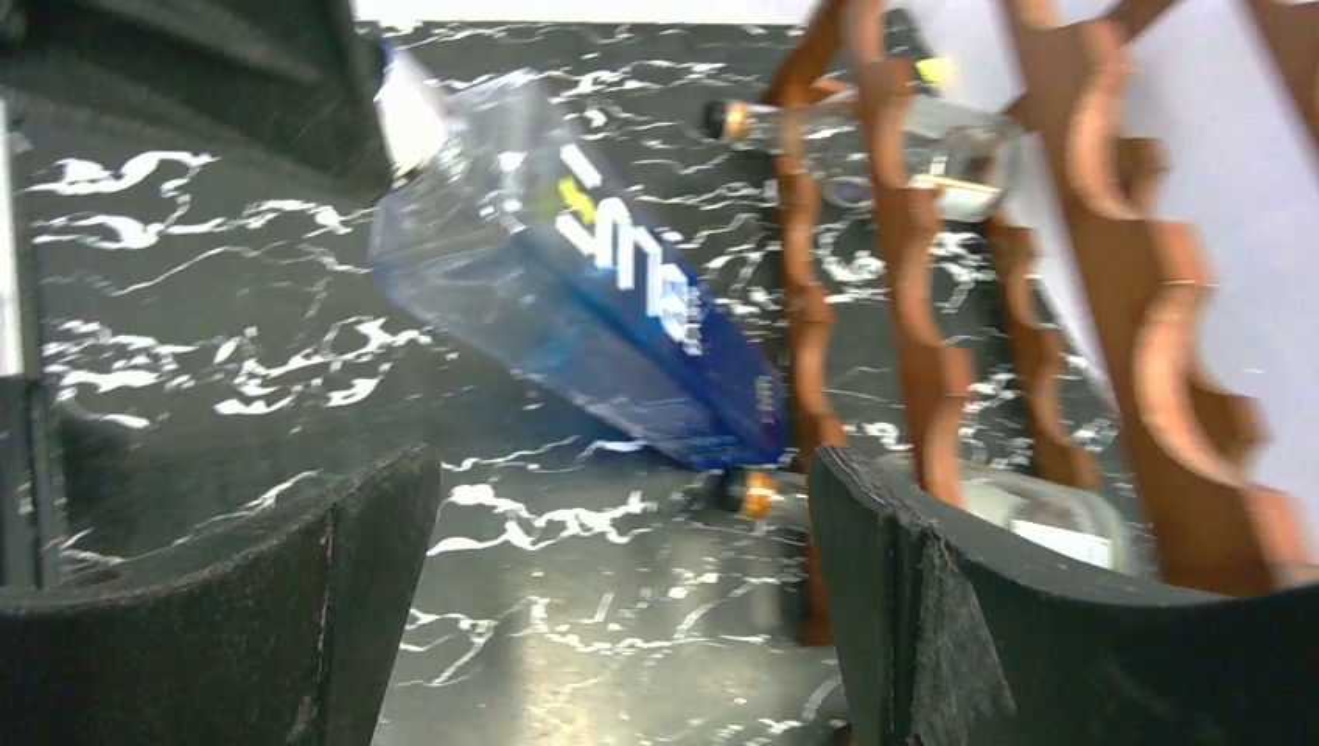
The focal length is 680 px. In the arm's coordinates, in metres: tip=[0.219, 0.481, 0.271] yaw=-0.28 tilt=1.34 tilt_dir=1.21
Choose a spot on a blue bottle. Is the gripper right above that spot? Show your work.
Blue bottle: at (520, 255)
Where the gripper would land: (508, 607)
Error right in the picture ≈ -0.026 m
Error up in the picture ≈ 0.058 m
Picture right, in the arm's axes = (cos(yaw), sin(yaw)) = (cos(-0.28), sin(-0.28)) = (0.961, -0.276)
Picture up, in the arm's axes = (-sin(yaw), cos(yaw)) = (0.276, 0.961)
Move = error right × picture right + error up × picture up = -0.026 × (0.961, -0.276) + 0.058 × (0.276, 0.961) = (-0.009, 0.063) m
Target = tip + move = (0.219, 0.481) + (-0.009, 0.063) = (0.210, 0.544) m
Distance to move = √((-0.009)² + 0.063²) = 0.064 m
Lined up (within 0.02 m)? 0.064 ≥ 0.02, so no
